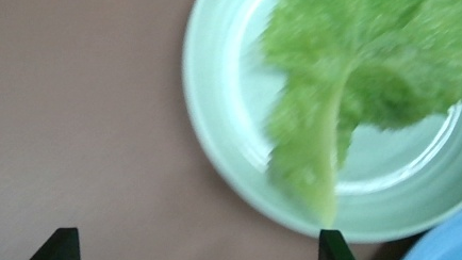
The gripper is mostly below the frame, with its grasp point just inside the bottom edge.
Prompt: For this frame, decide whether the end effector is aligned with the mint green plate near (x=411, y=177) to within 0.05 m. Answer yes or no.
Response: No

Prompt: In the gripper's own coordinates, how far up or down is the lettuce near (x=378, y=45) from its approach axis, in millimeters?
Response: up 85

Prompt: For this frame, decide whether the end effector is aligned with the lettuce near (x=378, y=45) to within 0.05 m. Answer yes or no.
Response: No

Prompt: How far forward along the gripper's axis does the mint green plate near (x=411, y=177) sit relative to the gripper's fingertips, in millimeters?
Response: 77

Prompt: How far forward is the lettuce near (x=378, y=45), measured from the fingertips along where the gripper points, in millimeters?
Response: 80

